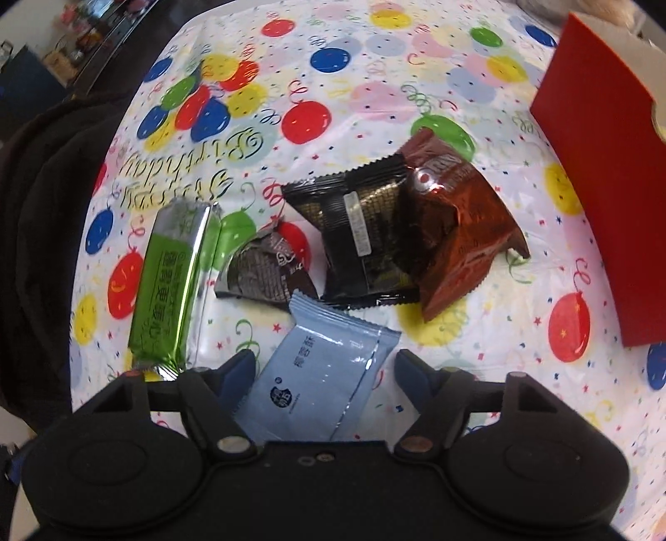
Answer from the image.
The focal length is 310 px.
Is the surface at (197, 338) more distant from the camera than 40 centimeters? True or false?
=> false
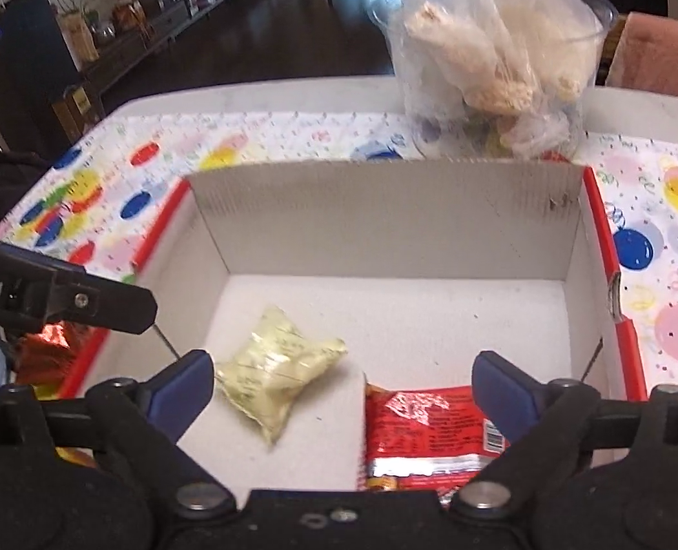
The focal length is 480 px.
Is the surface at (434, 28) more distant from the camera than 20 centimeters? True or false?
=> true
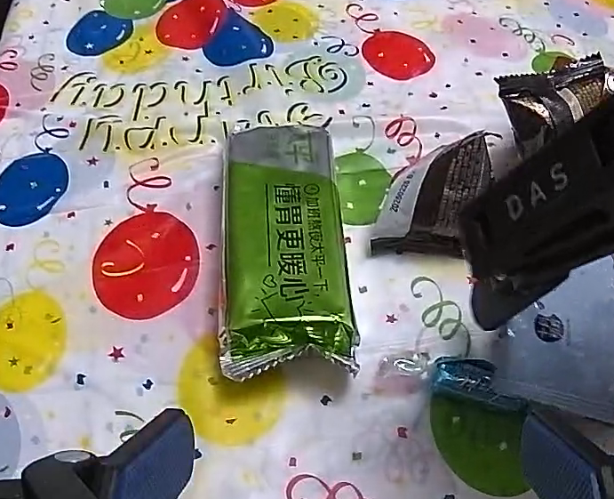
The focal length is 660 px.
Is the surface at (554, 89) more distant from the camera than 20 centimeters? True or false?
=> true
